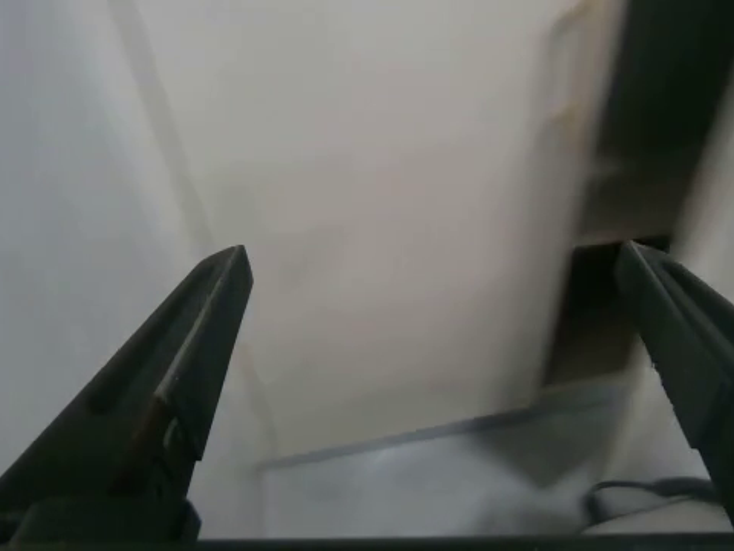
the point at (383, 312) camera range (meters):
0.586
depth to the point at (295, 409) (meters):
0.686
the point at (421, 51) camera range (meters):
0.398
the point at (350, 63) distance from lens (meters):
0.396
